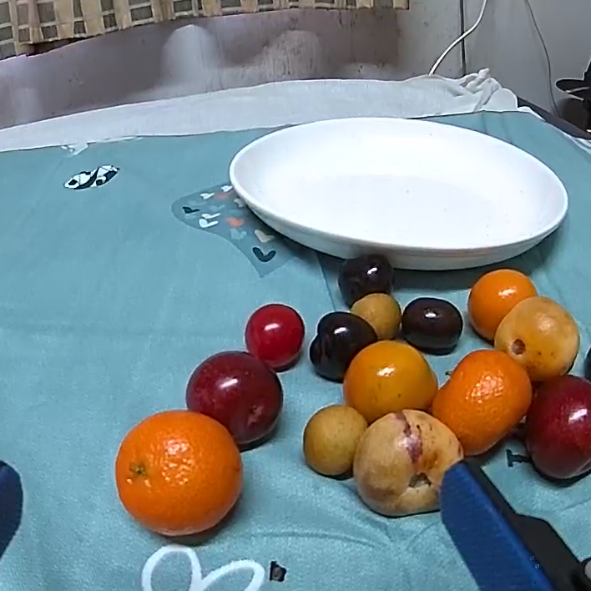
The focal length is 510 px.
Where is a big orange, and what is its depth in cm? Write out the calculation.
Location: (176, 466)
Opposite edges: (115, 473), (241, 473)
Apparent size = 241 - 115 = 126 px
Physical size: about 4.4 cm
Depth = focal length * physical size / apparent size = 510 * 4.4 / 126 = 17.8 cm
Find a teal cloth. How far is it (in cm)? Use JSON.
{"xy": [4, 311], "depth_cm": 30.3}
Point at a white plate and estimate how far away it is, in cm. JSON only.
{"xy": [426, 194], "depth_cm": 37.8}
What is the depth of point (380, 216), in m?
0.351
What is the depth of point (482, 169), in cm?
39.3
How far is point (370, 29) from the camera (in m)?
1.054
